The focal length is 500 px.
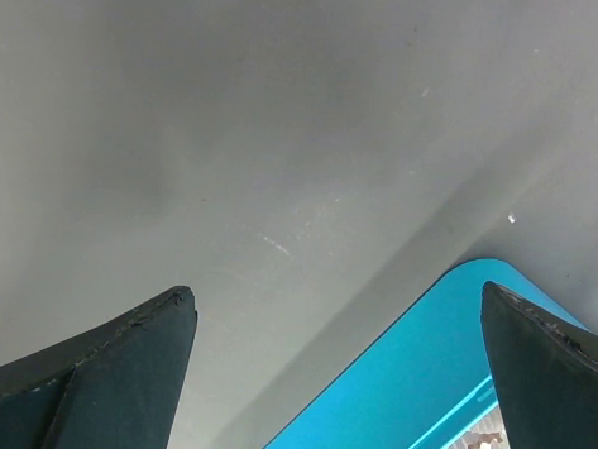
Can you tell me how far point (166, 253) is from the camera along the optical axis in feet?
0.591

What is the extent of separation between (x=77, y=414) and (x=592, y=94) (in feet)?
0.614

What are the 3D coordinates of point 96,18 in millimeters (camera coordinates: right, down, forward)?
(-56, -57, 141)

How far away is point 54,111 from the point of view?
15.2 centimetres

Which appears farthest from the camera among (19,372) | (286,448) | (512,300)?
(286,448)

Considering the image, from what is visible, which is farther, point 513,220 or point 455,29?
point 513,220

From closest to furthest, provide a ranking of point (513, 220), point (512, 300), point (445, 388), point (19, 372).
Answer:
1. point (19, 372)
2. point (512, 300)
3. point (445, 388)
4. point (513, 220)

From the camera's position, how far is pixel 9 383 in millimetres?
78

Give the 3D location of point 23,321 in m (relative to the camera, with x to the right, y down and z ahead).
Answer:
(-0.100, 0.036, 0.185)

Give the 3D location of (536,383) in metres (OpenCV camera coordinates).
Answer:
(0.051, 0.034, 0.102)

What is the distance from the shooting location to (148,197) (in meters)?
0.169

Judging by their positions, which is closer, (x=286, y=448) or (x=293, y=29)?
(x=293, y=29)

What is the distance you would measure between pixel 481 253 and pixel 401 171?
55 millimetres

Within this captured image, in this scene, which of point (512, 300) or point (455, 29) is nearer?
point (512, 300)

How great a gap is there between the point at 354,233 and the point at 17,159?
0.114m

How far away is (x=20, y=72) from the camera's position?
14.5 cm

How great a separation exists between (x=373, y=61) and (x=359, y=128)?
22mm

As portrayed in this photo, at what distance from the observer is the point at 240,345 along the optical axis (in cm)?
20.6

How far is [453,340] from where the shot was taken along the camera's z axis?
0.181 meters

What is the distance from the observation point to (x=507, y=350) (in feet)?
0.395

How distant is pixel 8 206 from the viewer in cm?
16.4

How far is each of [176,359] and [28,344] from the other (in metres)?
0.089
